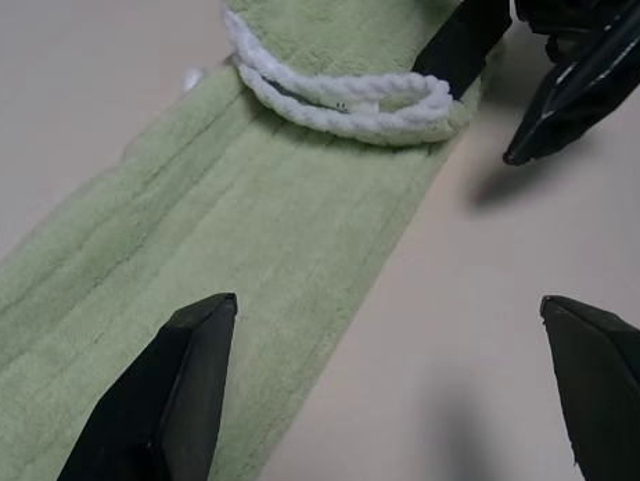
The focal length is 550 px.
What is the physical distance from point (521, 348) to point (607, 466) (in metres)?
0.098

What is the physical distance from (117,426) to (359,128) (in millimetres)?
174

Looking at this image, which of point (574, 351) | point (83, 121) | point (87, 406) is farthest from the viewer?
point (83, 121)

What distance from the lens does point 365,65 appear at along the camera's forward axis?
9.89 inches

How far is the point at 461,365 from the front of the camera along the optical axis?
0.182 meters

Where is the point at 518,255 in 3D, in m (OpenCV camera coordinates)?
(0.078, 0.006, 0.212)

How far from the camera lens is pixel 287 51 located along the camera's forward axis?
245 mm

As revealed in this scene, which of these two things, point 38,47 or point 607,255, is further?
point 38,47

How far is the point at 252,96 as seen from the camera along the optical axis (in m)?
0.250

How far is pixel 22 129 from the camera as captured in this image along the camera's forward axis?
25.9 centimetres

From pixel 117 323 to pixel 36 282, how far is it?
36mm

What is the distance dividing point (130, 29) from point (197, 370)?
0.278 meters

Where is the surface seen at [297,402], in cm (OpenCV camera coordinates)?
(-0.7, 5.1, 17.1)

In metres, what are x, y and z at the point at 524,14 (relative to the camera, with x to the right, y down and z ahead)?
(0.097, -0.107, 0.256)

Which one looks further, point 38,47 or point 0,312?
point 38,47

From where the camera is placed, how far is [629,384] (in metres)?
0.085

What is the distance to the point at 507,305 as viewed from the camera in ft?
0.646

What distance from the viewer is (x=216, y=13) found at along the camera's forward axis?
33.2cm

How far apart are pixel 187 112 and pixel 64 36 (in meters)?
0.129

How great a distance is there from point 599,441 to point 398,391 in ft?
0.285

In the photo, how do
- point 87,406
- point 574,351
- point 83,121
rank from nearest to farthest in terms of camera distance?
1. point 574,351
2. point 87,406
3. point 83,121

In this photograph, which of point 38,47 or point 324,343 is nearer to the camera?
point 324,343

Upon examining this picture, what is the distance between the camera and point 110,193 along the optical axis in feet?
0.701
